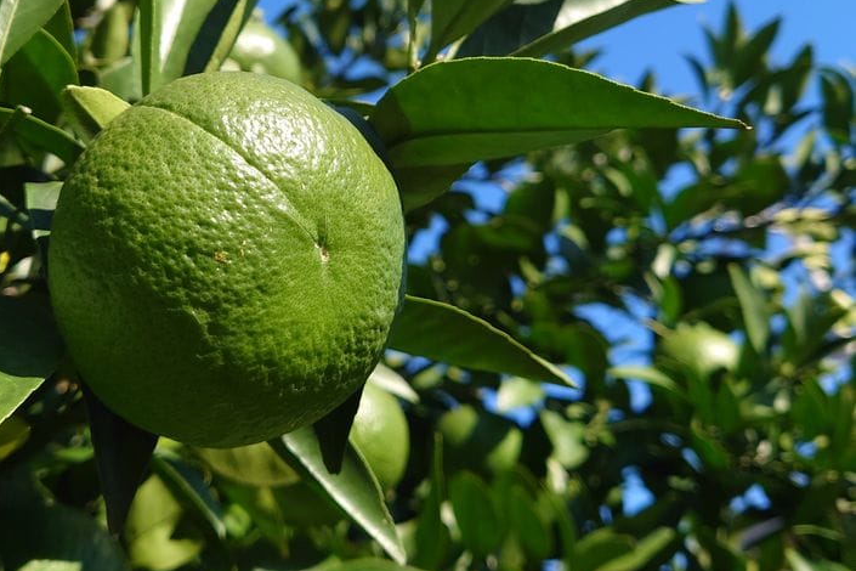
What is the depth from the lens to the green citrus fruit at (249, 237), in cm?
24.0
